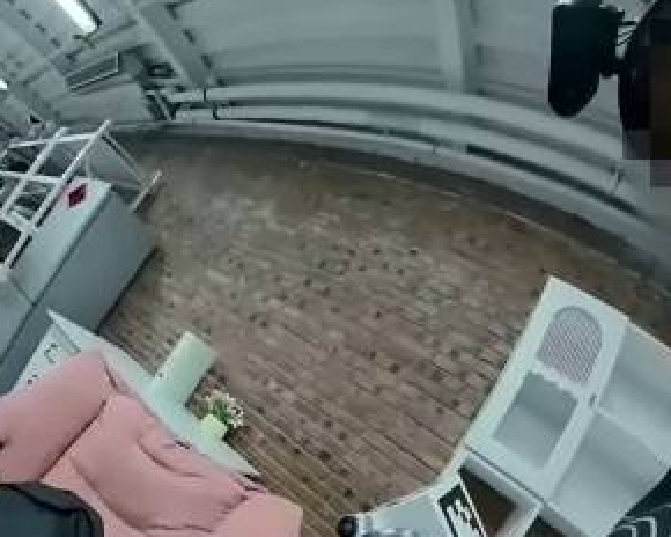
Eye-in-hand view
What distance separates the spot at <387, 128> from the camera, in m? 1.957
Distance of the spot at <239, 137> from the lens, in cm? 267.8
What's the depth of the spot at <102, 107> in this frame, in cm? 321.7
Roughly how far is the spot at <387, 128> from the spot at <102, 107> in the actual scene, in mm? 3056
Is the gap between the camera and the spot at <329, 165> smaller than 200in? yes
